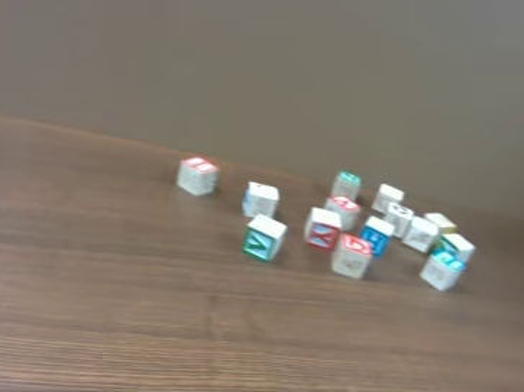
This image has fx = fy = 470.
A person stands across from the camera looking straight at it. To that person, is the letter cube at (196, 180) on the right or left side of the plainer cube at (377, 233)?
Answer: right
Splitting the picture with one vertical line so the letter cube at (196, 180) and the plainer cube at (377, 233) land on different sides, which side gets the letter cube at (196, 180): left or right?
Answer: left
